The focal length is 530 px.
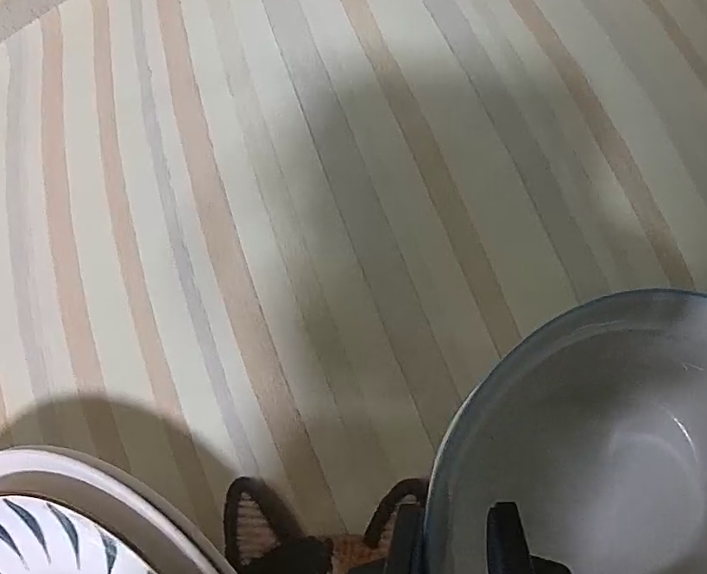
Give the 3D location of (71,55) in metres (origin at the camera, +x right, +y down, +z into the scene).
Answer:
(-0.181, -0.151, 0.272)

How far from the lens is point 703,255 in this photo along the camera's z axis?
0.20 meters

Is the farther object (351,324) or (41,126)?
(41,126)

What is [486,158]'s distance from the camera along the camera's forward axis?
22.6 centimetres

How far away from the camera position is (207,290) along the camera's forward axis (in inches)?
8.88

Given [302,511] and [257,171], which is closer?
[302,511]

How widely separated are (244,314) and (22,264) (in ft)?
0.45

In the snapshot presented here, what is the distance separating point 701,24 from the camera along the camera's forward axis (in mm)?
235

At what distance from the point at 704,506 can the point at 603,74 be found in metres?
0.21

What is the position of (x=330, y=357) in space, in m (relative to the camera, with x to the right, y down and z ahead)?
(-0.010, 0.029, 0.212)

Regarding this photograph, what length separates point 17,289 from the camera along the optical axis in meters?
0.24

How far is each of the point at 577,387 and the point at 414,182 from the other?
0.392 feet

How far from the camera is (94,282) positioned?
23.3cm

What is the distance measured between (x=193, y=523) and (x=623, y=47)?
1.037 feet

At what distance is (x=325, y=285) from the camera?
8.65 inches

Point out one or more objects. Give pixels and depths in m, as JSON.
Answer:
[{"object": "counter", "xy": [293, 157], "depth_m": 0.237}]

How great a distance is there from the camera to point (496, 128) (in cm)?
22.9

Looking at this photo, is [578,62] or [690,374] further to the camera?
[578,62]
